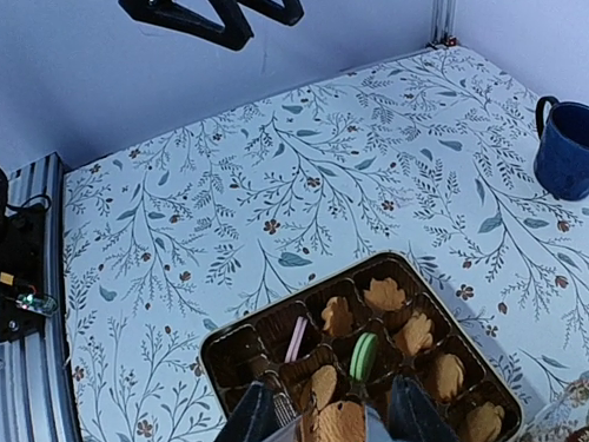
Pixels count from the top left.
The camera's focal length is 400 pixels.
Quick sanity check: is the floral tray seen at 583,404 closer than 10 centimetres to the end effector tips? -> nope
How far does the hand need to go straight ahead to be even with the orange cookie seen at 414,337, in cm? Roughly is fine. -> 15 centimetres
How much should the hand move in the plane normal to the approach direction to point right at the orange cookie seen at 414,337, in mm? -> 66 millimetres to the right, 137 millimetres down
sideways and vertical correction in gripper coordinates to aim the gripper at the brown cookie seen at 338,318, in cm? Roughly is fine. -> 1 centimetre to the right, 13 centimetres down
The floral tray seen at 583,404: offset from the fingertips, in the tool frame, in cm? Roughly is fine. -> 22 centimetres to the right, 19 centimetres down, 10 centimetres forward
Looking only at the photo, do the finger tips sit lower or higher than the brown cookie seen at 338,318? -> lower
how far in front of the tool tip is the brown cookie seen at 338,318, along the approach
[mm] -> 174 millimetres
